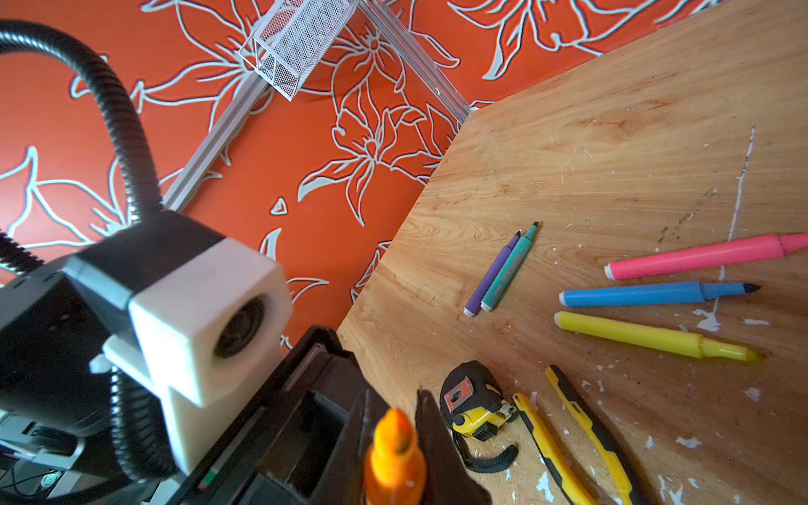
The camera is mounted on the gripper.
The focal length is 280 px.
<question>If you removed whichever of the purple pen near 472,307 or the blue pen near 691,291 is further left in the image, which would remain?</question>
<answer>the blue pen</answer>
<question>Which fits the blank to make this false, farther from or closer to: 'the purple pen near 472,307 is ___ the camera than the blue pen near 691,291'?</question>
<answer>closer to</answer>
<question>Picture this frame reflected across its horizontal center line. On which side of the green pen near 503,277, right or left, does the pink pen near 722,253 land?</question>
<answer>right</answer>
<question>If someone at the camera is told to take the rightmost of the two, which do they pick, the blue pen near 691,291 or the purple pen near 472,307?</question>
<answer>the blue pen</answer>
<question>If a plate must go to the left of both the pink pen near 722,253 and the green pen near 503,277 in the image, which one must it go beside, the pink pen near 722,253 or the green pen near 503,277?</question>
<answer>the green pen</answer>
